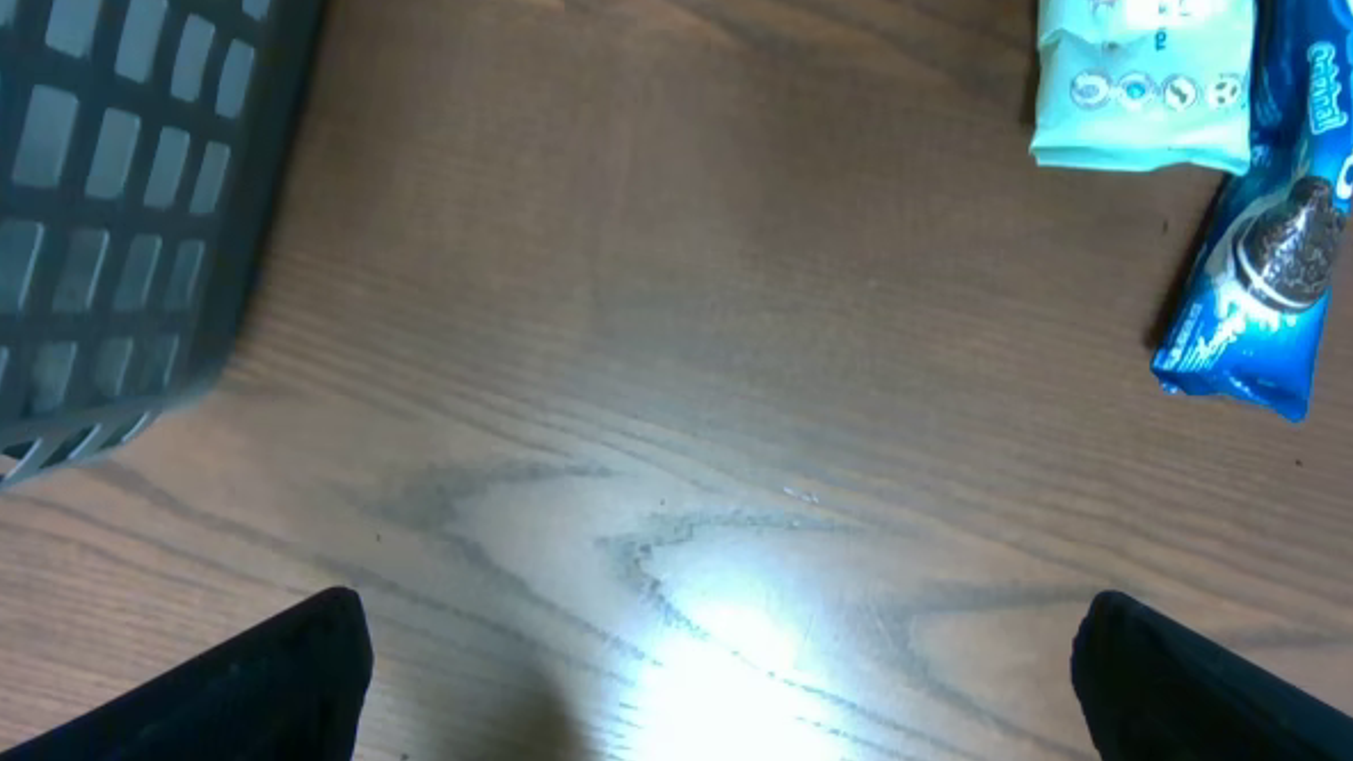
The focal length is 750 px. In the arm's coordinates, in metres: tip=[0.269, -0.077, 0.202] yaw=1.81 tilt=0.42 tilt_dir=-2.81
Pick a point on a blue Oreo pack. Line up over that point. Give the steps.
Blue Oreo pack: at (1347, 1)
Spot straight below the gripper: (731, 432)
Error right in the image ≈ 0.202 m
Error up in the image ≈ 0.153 m
Image right, in the arm's axes = (cos(yaw), sin(yaw)) = (cos(1.81), sin(1.81)) = (-0.237, 0.972)
Image up, in the arm's axes = (-sin(yaw), cos(yaw)) = (-0.972, -0.237)
Move = error right × image right + error up × image up = 0.202 × (-0.237, 0.972) + 0.153 × (-0.972, -0.237) = (-0.197, 0.160) m
New position = tip + move = (0.269, -0.077) + (-0.197, 0.160) = (0.072, 0.083) m
Distance to move = √((-0.197)² + 0.160²) = 0.254 m
Lined up to begin with (within 0.02 m)? 0.254 ≥ 0.02, so no
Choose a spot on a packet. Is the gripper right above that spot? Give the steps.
Packet: at (1146, 44)
Spot straight below the gripper: (731, 432)
Error right in the image ≈ 0.144 m
Error up in the image ≈ 0.144 m
Image right, in the arm's axes = (cos(yaw), sin(yaw)) = (cos(1.81), sin(1.81)) = (-0.237, 0.972)
Image up, in the arm's axes = (-sin(yaw), cos(yaw)) = (-0.972, -0.237)
Move = error right × image right + error up × image up = 0.144 × (-0.237, 0.972) + 0.144 × (-0.972, -0.237) = (-0.174, 0.106) m
New position = tip + move = (0.269, -0.077) + (-0.174, 0.106) = (0.095, 0.029) m
Distance to move = √((-0.174)² + 0.106²) = 0.204 m
Lined up (within 0.02 m)? 0.204 ≥ 0.02, so no
